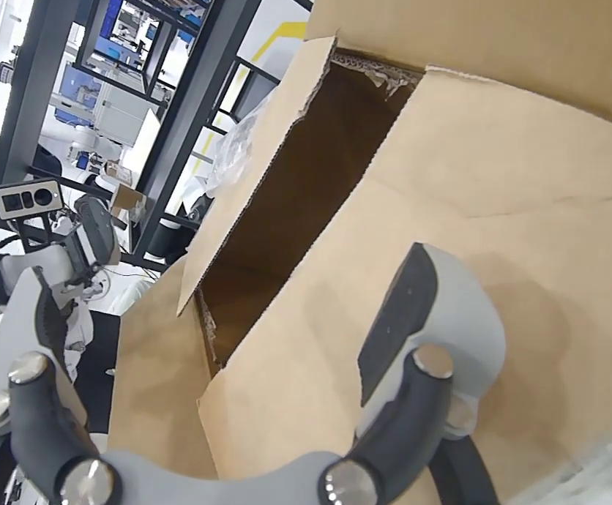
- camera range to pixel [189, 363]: 280mm
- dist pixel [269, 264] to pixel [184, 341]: 134mm
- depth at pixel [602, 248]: 115mm
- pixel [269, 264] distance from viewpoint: 400mm
